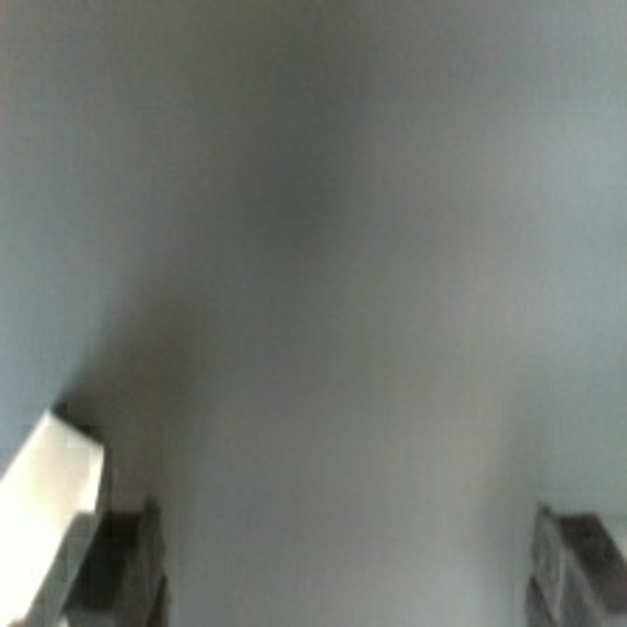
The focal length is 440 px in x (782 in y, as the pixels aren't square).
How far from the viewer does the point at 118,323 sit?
5.59 inches

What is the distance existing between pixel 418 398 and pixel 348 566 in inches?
1.69

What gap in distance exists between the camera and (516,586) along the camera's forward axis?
16.0cm

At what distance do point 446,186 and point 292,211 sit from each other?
4.9cm

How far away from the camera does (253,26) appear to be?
131 mm

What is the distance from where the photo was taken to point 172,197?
13.7cm

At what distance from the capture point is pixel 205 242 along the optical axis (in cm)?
13.9

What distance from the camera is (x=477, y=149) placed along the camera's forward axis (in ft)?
0.45

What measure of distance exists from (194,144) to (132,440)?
60 mm

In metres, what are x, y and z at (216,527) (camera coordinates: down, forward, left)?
(0.043, 0.155, 0.035)

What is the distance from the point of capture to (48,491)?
151mm

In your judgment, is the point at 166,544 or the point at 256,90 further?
the point at 166,544

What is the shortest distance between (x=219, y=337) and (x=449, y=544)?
9.0 cm

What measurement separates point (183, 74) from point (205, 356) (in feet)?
0.16

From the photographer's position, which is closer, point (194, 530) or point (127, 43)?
point (127, 43)

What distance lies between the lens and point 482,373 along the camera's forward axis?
0.15 metres

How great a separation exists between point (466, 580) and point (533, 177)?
0.08 m

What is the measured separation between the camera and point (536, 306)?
0.14m

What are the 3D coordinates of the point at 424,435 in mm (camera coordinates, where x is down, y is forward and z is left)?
(24, 151, -36)

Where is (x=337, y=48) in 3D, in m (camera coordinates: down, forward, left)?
(-0.044, 0.133, -0.006)
